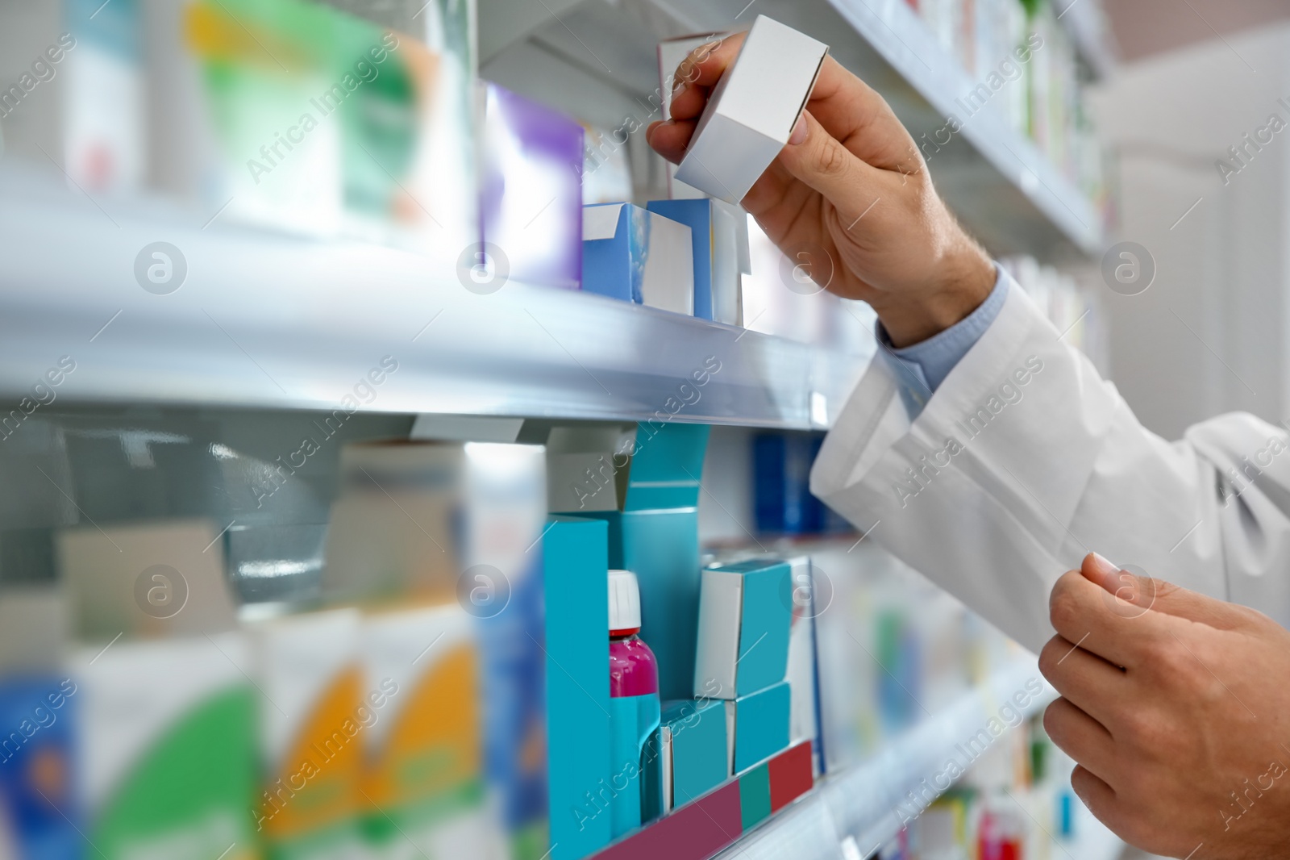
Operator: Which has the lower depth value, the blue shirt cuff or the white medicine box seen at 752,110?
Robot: white medicine box
